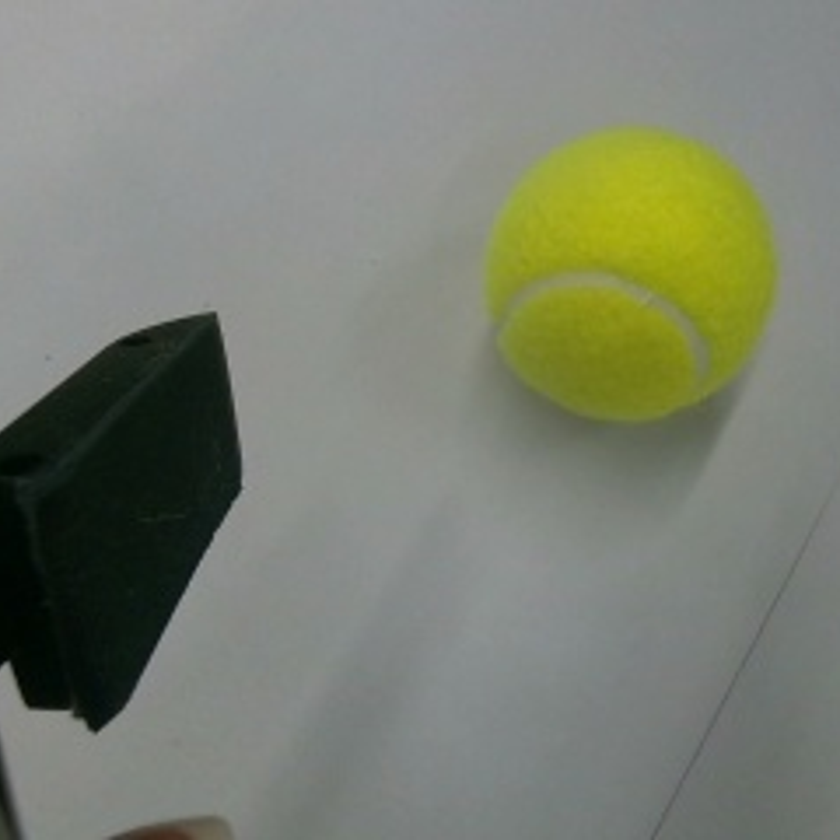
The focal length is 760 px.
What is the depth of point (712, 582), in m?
0.190
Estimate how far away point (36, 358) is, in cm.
19.3
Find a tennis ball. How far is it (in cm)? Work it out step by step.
Position in the image: (628, 250)
Opposite edges: (631, 127), (631, 421)
Apparent size = 421 − 127 = 294 px
Real size ≈ 6.2 cm
Depth = focal length × real size / apparent size = 760 × 6.2 / 294 = 16.0 cm
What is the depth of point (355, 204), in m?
0.216
